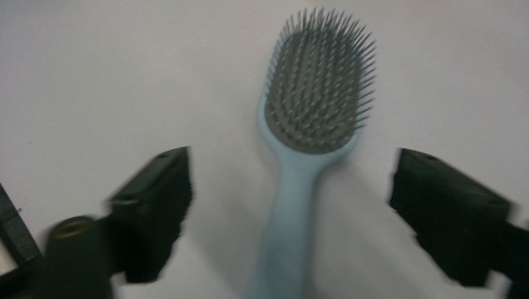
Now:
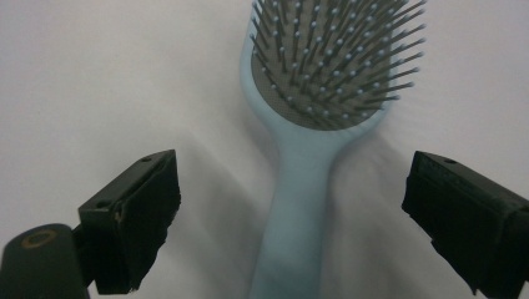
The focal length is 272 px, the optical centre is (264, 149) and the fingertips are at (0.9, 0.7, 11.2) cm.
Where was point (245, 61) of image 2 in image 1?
[260, 109]
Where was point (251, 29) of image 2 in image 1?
[265, 89]
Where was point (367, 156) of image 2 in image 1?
[344, 177]
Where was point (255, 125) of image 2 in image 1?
[265, 151]
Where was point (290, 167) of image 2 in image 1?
[287, 179]
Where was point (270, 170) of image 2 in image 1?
[273, 184]
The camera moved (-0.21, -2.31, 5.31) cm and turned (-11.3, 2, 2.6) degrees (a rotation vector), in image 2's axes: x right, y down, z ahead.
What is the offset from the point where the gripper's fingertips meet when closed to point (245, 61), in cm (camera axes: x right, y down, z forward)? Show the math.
Match in image 1: (260, 109)
Lens distortion: small
Without the rotation = (260, 109) rotated by (11.3, -2, -2.6) degrees = (247, 52)
Disparity in y = 52 - 61 = -9 px, too small to triangulate
Depth ≈ 11.2 cm
Right of the camera = (x - centre x) * depth / focal length = (245 - 264) * 11.2 / 272 = -0.8 cm
Down from the camera = (y - centre y) * depth / focal length = (61 - 149) * 11.2 / 272 = -3.6 cm
From the fingertips = (right, down, depth) - fingertips = (-0.8, -3.6, 11.2) - (0.9, 0.7, 11.2) = (-1.7, -4.3, 0.0) cm
Between the fingers? no
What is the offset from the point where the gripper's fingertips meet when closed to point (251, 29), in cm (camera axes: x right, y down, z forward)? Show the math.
Match in image 1: (265, 89)
Lens distortion: small
Without the rotation = (265, 89) rotated by (11.3, -2, -2.6) degrees = (251, 30)
Disparity in y = 30 - 29 = 1 px, too small to triangulate
Depth ≈ 10.2 cm
Right of the camera = (x - centre x) * depth / focal length = (251 - 264) * 10.2 / 272 = -0.5 cm
Down from the camera = (y - centre y) * depth / focal length = (29 - 149) * 10.2 / 272 = -4.5 cm
From the fingertips = (right, down, depth) - fingertips = (-0.5, -4.5, 10.2) - (0.9, 0.7, 11.2) = (-1.4, -5.2, -1.0) cm
Between the fingers? no
